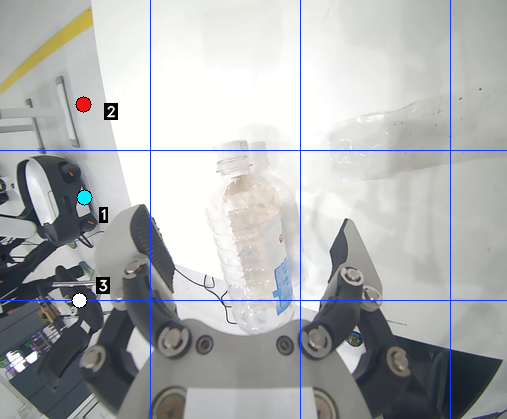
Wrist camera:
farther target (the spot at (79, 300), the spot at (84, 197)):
The spot at (84, 197).
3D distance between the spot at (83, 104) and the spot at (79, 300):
50.3 inches.
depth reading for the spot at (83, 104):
45.4 inches.
